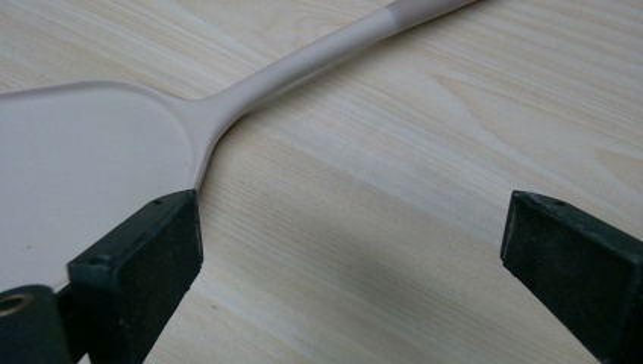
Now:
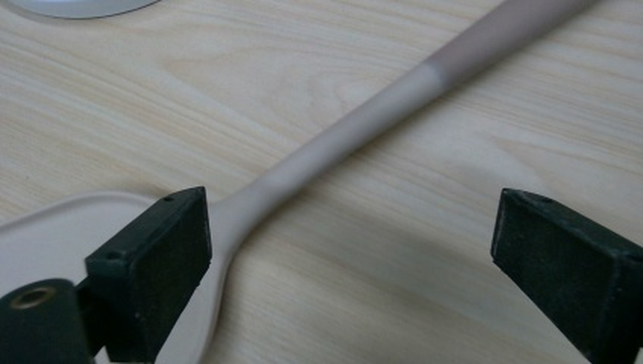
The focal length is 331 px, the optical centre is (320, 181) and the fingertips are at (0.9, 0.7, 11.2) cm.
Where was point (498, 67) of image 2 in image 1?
[439, 24]
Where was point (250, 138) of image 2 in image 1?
[243, 59]
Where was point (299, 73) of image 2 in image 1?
[288, 16]
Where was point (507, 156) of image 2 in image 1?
[441, 87]
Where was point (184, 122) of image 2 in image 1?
[188, 42]
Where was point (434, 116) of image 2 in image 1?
[388, 53]
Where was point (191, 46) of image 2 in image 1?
out of view
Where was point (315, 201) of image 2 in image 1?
[290, 108]
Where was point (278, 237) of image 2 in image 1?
[256, 133]
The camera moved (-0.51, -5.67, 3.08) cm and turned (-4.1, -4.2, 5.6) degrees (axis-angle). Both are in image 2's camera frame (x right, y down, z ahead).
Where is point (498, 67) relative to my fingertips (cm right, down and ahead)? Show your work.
Match in image 1: (439, 24)
Lens distortion: small
Without the rotation = (439, 24) rotated by (4.1, 4.2, -5.6) degrees = (454, -24)
Parallax in y = -24 − 67 = -91 px
Pixels from centre = -24 − 181 = -205 px
Depth = (focal length × move down − pixels from centre × move ahead) ÷ parallax = (331 × (-5.67) − (-205) × 3.08) ÷ (-91) = (-1876.77 − (-631.4)) ÷ (-91) = -1245.37 ÷ (-91) = 13.7 cm
Right of the camera = (x − centre x) × depth ÷ focal length = (498 − 320) × 13.7 ÷ 331 = 7.4 cm
Down from the camera = (y − centre y) × depth ÷ focal length = (67 − 181) × 13.7 ÷ 331 = -4.7 cm
From the fingertips = (right, down, depth) − fingertips = (7.4, -4.7, 13.7) − (0.9, 0.7, 11.2) = (6.5, -5.4, 2.5) cm
If I closed now, would that point be between the fingertips? no
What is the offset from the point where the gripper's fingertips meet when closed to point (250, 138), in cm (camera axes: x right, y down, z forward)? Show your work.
Match in image 1: (243, 59)
Lens distortion: small
Without the rotation = (243, 59) rotated by (4.1, 4.2, -5.6) degrees = (254, 41)
Parallax in y = 41 − 138 = -97 px
Pixels from centre = 41 − 181 = -140 px
Depth = (focal length × move down − pixels from centre × move ahead) ÷ parallax = (331 × (-5.67) − (-140) × 3.08) ÷ (-97) = (-1876.77 − (-431.2)) ÷ (-97) = -1445.57 ÷ (-97) = 14.9 cm
Right of the camera = (x − centre x) × depth ÷ focal length = (250 − 320) × 14.9 ÷ 331 = -3.2 cm
Down from the camera = (y − centre y) × depth ÷ focal length = (138 − 181) × 14.9 ÷ 331 = -1.9 cm
From the fingertips = (right, down, depth) − fingertips = (-3.2, -1.9, 14.9) − (0.9, 0.7, 11.2) = (-4.1, -2.6, 3.7) cm
If I closed now, would that point be between the fingertips? no
